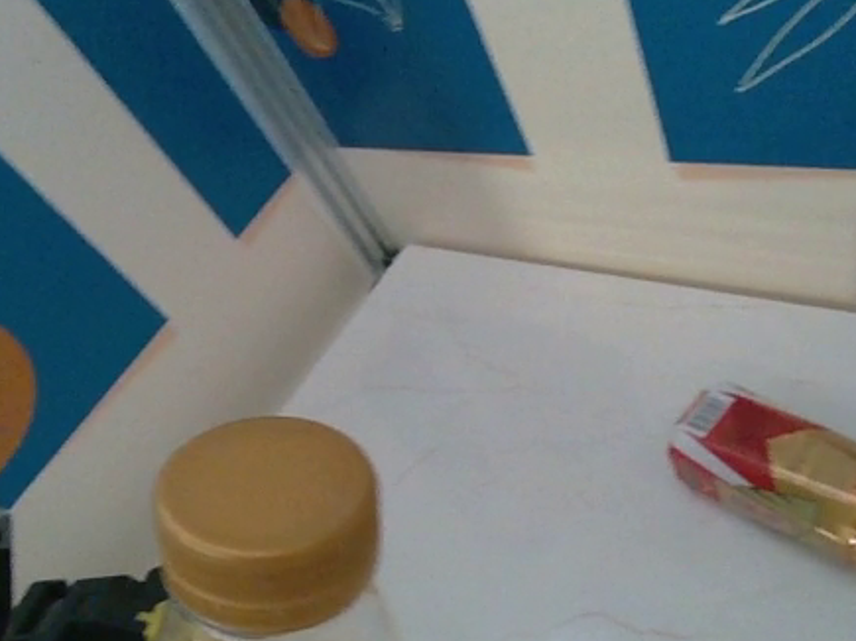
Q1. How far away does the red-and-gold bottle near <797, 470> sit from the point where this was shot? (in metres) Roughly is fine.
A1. 0.46

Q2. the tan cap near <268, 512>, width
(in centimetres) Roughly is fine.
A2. 4

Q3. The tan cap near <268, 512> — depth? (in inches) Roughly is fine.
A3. 5

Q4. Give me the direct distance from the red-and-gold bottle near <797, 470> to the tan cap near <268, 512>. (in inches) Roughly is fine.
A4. 16

